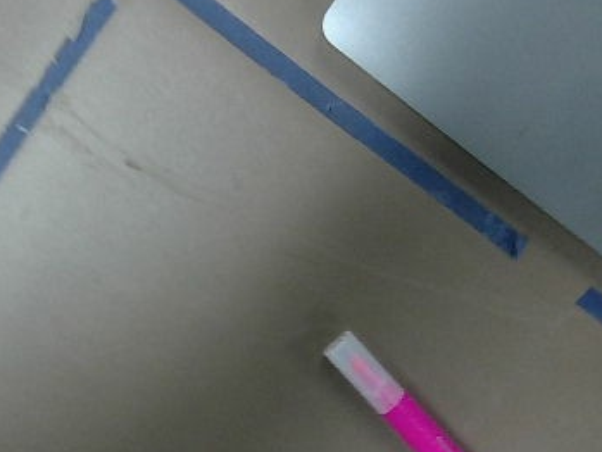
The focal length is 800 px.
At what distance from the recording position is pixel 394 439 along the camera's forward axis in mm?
366

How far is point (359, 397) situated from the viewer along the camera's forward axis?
0.364 m

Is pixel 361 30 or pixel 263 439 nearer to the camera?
pixel 361 30

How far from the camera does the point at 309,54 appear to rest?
339 millimetres

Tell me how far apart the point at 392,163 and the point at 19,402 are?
20.5cm

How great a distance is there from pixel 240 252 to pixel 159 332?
53 millimetres

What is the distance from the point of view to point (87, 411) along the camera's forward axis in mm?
370

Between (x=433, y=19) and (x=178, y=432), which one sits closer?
(x=433, y=19)

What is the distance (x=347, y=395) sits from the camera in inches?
14.32

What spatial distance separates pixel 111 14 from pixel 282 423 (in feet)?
0.648

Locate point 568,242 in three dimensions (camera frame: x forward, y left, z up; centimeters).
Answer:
(34.8, -11.3, -0.7)

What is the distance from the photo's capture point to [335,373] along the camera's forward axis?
36.2 cm

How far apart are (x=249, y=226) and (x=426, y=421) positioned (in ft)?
0.374

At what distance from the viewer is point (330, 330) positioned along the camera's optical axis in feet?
1.177

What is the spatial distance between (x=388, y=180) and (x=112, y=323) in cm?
14.0

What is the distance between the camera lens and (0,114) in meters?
0.349

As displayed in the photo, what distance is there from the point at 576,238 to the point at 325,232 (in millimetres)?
106

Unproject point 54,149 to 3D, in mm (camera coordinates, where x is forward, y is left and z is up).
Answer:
(350, 110, 34)

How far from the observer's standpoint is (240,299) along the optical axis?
0.358 meters

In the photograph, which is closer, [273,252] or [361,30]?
[361,30]

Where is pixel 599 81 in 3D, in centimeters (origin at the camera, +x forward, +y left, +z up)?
(32.9, -12.0, 5.8)
